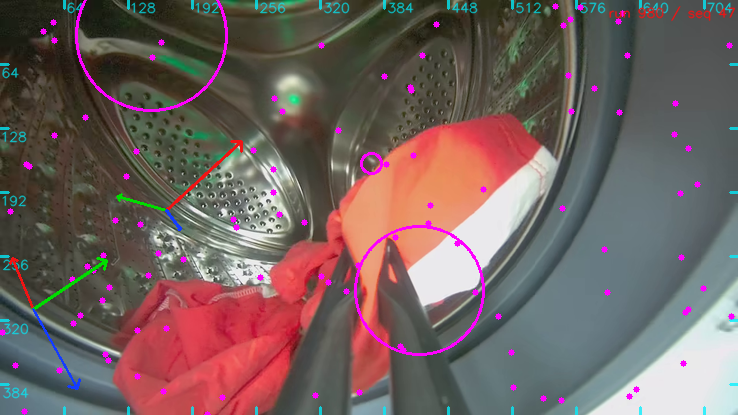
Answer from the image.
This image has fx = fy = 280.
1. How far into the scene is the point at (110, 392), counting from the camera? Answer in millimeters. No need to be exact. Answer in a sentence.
It's about 150 mm away.
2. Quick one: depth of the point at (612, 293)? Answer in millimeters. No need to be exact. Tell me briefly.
105 mm, roughly.
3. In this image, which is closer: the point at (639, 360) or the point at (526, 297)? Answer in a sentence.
It's the point at (639, 360).
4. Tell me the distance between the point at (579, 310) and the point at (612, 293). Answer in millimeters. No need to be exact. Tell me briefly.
Estimated: 16 mm.
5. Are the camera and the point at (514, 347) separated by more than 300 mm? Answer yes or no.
No
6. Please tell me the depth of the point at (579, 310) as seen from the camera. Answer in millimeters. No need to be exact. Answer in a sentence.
Its depth is about 116 mm.
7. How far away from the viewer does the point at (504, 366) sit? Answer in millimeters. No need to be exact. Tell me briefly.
Maybe 139 mm.
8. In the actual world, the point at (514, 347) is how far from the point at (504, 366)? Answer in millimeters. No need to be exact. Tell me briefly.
11 mm or so.
